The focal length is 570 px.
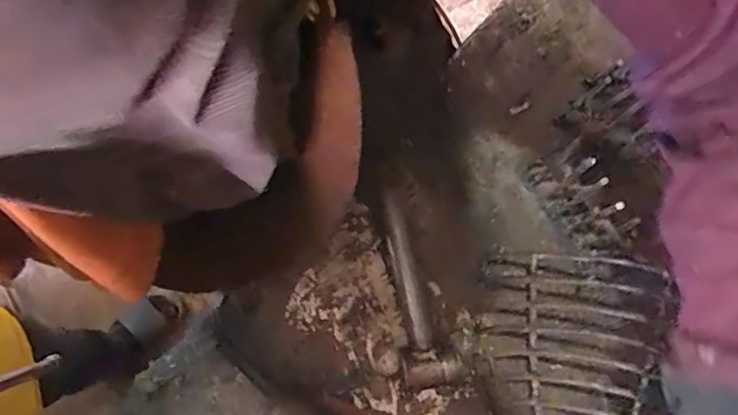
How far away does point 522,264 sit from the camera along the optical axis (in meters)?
0.54

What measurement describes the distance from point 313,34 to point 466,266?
33.1 centimetres

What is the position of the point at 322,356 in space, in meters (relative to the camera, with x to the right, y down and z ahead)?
(-0.043, 0.136, 0.523)

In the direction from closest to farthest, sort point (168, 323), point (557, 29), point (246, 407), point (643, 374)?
point (643, 374)
point (246, 407)
point (557, 29)
point (168, 323)

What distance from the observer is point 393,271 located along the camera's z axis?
0.53 metres

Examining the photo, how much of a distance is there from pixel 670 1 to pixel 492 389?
36.2 centimetres

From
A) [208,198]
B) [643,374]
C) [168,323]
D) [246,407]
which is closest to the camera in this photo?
[208,198]

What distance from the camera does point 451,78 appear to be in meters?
0.56

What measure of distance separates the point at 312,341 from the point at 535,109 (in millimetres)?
308

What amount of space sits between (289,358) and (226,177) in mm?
244

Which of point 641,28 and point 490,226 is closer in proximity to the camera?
point 641,28

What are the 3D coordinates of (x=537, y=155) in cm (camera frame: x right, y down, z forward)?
(16.2, -5.0, 55.2)

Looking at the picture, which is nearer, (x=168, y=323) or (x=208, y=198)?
(x=208, y=198)

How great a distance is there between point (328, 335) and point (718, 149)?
0.35 meters

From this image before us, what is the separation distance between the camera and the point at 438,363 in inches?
19.22

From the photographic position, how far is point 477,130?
0.56 meters

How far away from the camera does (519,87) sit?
563mm

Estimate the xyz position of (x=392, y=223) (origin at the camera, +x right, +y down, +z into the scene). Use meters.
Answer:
(0.021, 0.015, 0.527)

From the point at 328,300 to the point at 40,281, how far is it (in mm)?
994

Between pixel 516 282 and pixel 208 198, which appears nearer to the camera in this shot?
pixel 208 198

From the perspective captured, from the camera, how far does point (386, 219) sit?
530 millimetres

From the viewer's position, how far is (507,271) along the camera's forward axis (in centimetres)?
53.9

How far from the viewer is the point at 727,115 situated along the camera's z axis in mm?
287
